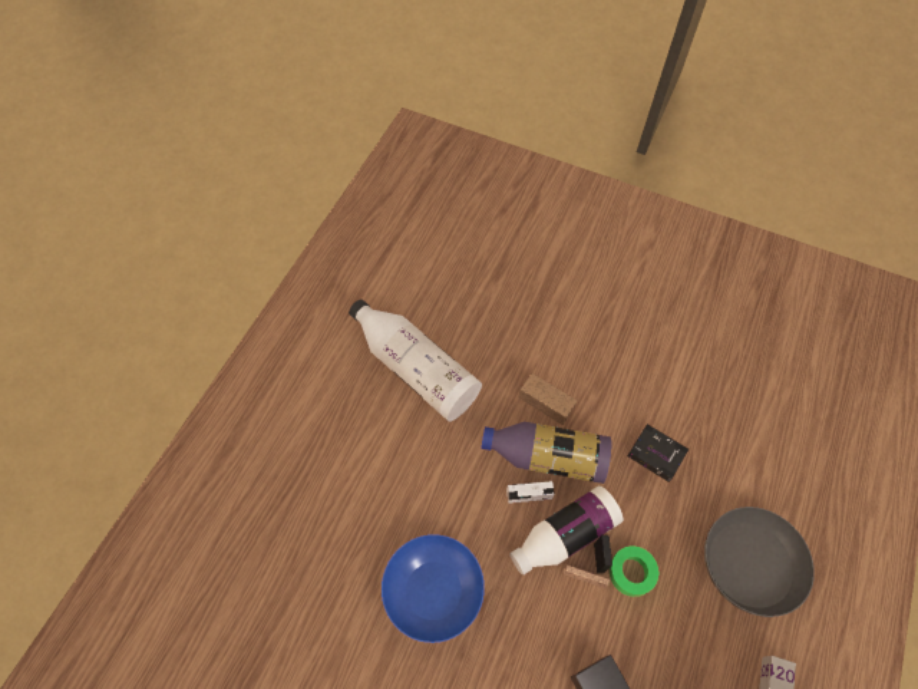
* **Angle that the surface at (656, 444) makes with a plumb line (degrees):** 90°
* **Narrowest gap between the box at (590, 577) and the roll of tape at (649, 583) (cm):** 0.7 centimeters
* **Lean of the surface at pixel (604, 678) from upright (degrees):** 90°
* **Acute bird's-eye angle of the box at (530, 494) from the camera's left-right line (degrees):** 5°
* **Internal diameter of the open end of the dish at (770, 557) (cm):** 12.8 centimeters
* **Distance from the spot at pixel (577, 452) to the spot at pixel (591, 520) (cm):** 8.5 centimeters
